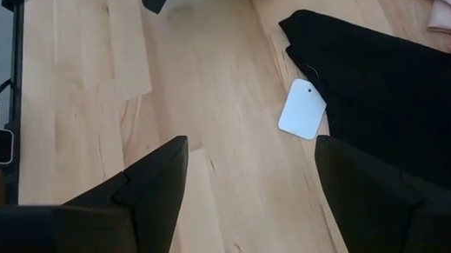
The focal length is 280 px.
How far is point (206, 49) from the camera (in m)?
0.316
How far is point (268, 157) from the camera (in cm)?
26.3
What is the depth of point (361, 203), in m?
0.077
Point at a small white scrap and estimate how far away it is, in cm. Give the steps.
Location: (302, 109)
Edges: (294, 135), (312, 85)
Apparent size = sqrt((312 - 294)**2 + (135 - 85)**2) = 53 px
True size ~ 5.0 cm
Distance = focal length * true size / apparent size = 280 * 5.0 / 53 = 26.4 cm
